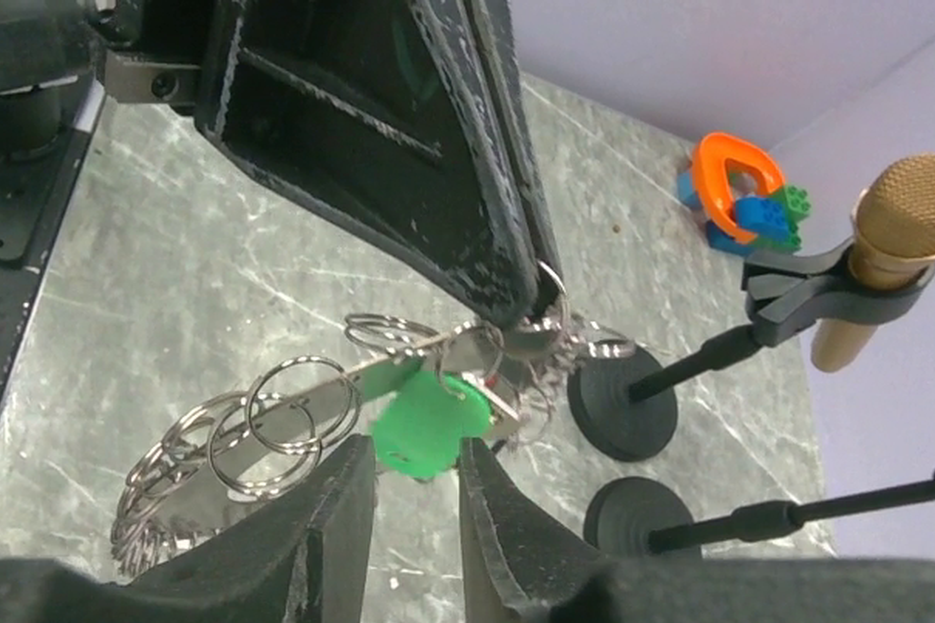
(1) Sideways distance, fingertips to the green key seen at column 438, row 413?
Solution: Right 0.6 cm
